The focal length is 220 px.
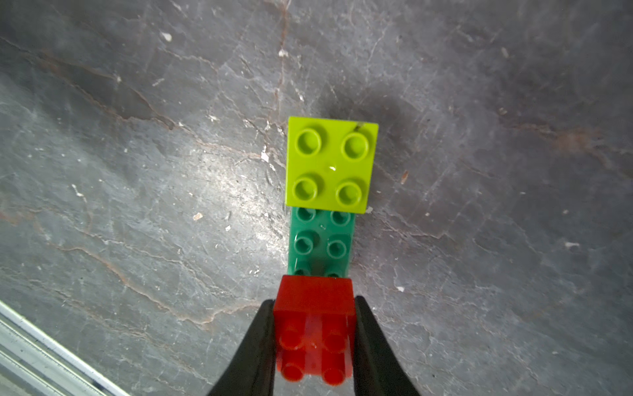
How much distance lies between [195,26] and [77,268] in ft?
0.538

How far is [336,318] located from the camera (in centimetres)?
7.9

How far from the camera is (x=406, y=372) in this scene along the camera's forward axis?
0.504 feet

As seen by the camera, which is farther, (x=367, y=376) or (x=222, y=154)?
(x=222, y=154)

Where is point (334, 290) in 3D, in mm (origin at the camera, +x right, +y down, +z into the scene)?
(9, 36, 88)

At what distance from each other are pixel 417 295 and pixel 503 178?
0.078 meters

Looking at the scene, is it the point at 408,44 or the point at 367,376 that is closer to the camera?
the point at 367,376

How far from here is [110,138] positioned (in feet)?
0.406

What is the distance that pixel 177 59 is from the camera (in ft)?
0.365

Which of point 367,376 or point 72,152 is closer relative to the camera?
point 367,376

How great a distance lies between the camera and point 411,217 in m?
0.125

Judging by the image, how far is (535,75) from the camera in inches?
4.07

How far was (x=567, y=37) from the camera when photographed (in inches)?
3.89

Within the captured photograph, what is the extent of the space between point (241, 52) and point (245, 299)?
0.443 ft

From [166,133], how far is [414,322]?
182 millimetres

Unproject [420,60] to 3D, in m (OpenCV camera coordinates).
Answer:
(0.052, -0.058, 0.105)

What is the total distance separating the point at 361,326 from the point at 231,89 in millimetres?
114

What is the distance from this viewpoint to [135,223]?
0.449ft

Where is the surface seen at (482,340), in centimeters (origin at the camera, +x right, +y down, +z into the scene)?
(11.0, 8.9, 14.3)

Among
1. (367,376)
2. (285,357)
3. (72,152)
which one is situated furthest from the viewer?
(72,152)

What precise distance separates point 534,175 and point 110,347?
0.295 metres

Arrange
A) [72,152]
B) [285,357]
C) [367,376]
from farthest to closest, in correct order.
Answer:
[72,152]
[285,357]
[367,376]

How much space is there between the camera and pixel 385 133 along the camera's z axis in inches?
4.49
